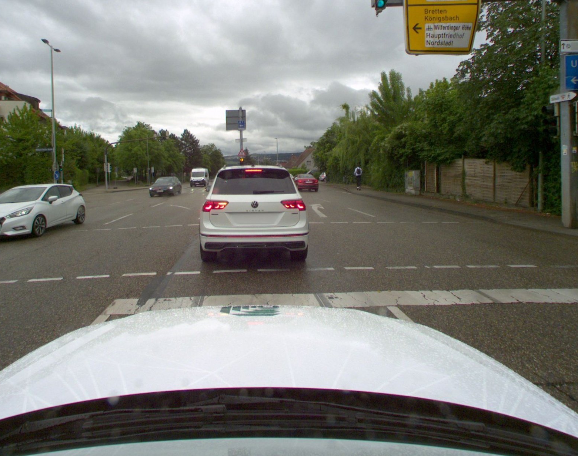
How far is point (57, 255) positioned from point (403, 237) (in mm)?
7485

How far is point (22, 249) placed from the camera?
753 centimetres

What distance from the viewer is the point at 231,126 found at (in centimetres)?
3425

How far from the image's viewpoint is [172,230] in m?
9.54

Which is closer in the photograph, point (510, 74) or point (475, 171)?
point (510, 74)

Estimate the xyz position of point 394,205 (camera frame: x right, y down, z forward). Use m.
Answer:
(4.73, -1.14, 17.19)

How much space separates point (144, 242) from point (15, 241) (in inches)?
162

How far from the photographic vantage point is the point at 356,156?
32929 millimetres

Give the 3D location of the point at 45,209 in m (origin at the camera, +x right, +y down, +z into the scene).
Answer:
(-6.96, -0.49, 9.52)

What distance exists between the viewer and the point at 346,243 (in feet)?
26.1

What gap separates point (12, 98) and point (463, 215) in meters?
49.2

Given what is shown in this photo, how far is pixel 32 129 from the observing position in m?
31.3

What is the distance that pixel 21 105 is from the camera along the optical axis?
35899 millimetres

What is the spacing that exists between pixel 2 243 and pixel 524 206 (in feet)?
55.3

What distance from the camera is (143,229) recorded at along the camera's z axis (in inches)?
387

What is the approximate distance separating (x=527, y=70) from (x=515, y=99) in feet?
5.48

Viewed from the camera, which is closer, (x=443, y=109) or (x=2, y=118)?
(x=443, y=109)

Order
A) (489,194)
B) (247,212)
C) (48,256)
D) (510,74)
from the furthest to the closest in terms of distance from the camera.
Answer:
1. (489,194)
2. (510,74)
3. (48,256)
4. (247,212)

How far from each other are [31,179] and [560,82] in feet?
124

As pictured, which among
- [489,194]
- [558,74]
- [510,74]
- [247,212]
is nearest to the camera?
[247,212]

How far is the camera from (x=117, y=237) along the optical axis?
867cm

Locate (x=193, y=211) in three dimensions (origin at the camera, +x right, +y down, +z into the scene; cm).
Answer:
(-393, -67, 1427)

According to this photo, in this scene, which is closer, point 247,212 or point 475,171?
point 247,212
